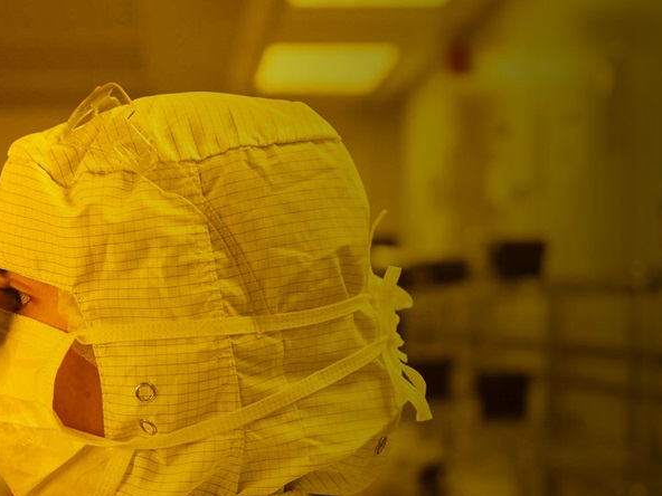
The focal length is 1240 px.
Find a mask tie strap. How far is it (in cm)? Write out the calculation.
Position in the image: (220, 323)
Edge pixels: (76, 339), (369, 305)
Size in pixels = √((369 - 76)² + (339 - 305)²) = 295 px
True size ≈ 17.2 cm
Distance = focal length · true size / size in pixels = 1240 · 17.2 / 295 = 72.3 cm
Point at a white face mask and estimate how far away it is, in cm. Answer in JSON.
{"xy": [102, 460], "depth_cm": 75.3}
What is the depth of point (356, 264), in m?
0.77
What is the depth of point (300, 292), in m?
0.74
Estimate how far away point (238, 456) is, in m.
0.74
